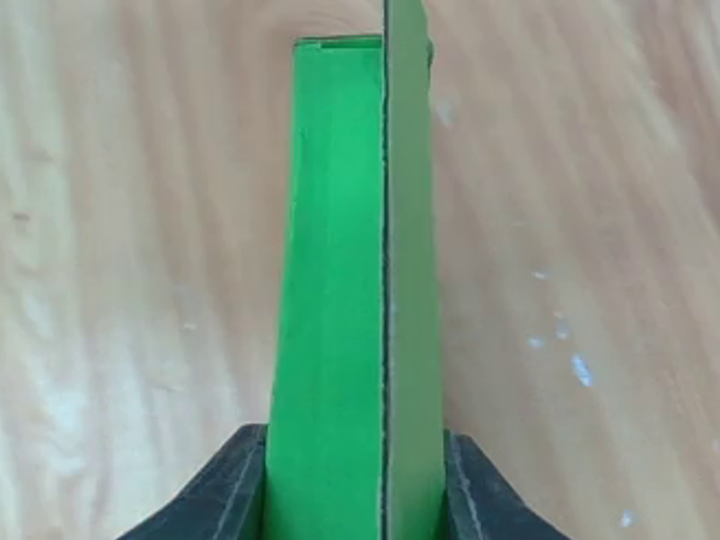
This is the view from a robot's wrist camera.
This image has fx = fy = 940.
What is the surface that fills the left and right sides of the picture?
a wood-grain surface

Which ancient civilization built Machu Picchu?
the Inca

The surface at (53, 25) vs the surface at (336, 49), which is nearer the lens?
The surface at (336, 49)

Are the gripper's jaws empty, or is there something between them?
There is something between the jaws.

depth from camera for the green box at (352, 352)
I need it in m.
0.126 m

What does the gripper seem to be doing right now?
handling a green object

